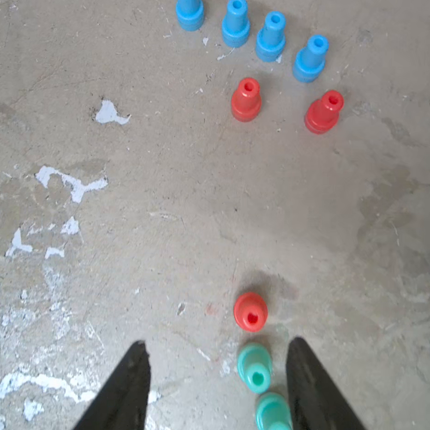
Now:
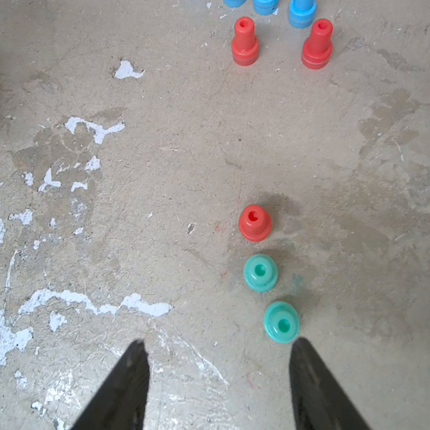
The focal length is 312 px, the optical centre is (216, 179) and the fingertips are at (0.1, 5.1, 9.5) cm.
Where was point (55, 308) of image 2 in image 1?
[30, 395]
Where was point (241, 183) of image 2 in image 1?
[235, 260]
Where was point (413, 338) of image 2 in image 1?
[395, 429]
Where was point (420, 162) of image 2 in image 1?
[415, 248]
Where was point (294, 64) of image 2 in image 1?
[296, 125]
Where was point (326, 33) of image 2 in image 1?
[336, 108]
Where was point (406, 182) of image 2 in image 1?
[400, 269]
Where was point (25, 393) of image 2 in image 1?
out of view
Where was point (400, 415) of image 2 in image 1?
out of view
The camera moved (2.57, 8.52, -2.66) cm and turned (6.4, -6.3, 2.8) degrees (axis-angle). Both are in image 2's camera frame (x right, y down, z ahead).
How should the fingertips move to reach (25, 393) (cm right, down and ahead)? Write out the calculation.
Same point in image 1: out of view, so can't triangulate
Depth: about 24.1 cm
Right of the camera: about -14.8 cm
Down from the camera: about 15.4 cm
From the fingertips = (right, down, depth) - fingertips = (-14.8, 15.4, 24.1) - (0.1, 5.1, 9.5) = (-14.9, 10.3, 14.6) cm
Between the fingers? no
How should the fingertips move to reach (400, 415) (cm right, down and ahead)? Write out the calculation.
Same point in image 1: out of view, so can't triangulate
Depth: about 21.0 cm
Right of the camera: about 12.5 cm
Down from the camera: about 14.8 cm
From the fingertips = (right, down, depth) - fingertips = (12.5, 14.8, 21.0) - (0.1, 5.1, 9.5) = (12.4, 9.7, 11.5) cm
Between the fingers? no
